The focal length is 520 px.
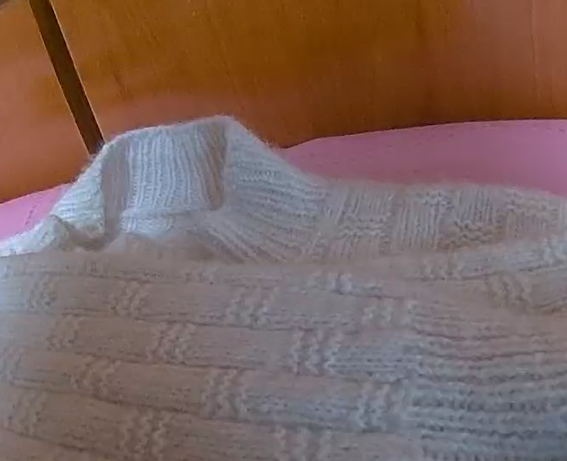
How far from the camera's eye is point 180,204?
0.753ft

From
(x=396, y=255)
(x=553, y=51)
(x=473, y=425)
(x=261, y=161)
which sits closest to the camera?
(x=473, y=425)

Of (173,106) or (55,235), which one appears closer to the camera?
(55,235)

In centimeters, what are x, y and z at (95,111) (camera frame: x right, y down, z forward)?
(-13.2, -8.8, 34.5)

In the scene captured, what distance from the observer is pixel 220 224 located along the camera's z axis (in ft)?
0.689

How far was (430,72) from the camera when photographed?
31.4 centimetres

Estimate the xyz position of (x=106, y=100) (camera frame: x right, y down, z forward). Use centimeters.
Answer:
(-12.2, -9.4, 34.0)

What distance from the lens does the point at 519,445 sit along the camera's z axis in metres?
0.095

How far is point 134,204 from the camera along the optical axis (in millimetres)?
241

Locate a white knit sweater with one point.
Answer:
(328,387)

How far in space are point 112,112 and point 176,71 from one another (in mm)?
55

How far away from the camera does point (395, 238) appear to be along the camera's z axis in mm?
176

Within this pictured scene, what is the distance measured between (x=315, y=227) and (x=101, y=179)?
0.114 metres

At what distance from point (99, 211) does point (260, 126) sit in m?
0.139

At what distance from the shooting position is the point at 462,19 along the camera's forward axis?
0.962 ft

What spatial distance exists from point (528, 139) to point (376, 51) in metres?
0.107

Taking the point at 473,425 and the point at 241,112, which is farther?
the point at 241,112

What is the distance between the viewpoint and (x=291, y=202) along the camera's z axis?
0.206 metres
